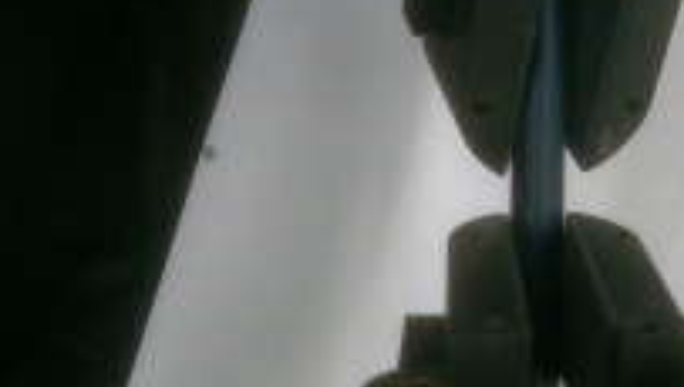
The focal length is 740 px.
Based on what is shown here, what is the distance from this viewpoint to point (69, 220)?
187 mm

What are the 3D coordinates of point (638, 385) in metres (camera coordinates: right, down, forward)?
(0.029, 0.019, 0.068)

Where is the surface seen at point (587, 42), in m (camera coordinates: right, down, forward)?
(0.036, -0.022, 0.103)

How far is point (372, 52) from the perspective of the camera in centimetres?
17.8

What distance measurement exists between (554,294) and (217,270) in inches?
4.15

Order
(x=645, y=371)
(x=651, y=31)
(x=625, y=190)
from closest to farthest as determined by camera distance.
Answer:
(x=645, y=371) < (x=651, y=31) < (x=625, y=190)

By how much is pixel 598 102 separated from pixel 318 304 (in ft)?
0.32

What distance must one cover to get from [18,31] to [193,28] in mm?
38

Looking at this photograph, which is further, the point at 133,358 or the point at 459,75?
the point at 133,358

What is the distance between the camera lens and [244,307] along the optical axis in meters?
0.18

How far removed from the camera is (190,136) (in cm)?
18.4

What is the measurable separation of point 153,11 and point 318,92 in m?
0.04

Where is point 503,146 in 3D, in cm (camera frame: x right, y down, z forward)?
(2.2, -0.6, 9.7)

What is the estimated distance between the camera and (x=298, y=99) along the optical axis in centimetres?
17.8

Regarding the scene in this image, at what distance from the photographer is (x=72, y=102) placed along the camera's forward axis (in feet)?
0.60

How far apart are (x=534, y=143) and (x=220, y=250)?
0.335 ft

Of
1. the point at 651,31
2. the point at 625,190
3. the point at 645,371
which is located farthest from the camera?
the point at 625,190

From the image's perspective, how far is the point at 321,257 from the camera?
180mm

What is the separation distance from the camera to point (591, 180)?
0.18 m

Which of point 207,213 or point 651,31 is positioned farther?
point 207,213

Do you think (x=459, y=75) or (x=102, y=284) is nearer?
(x=459, y=75)

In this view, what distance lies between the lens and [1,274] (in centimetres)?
19.0
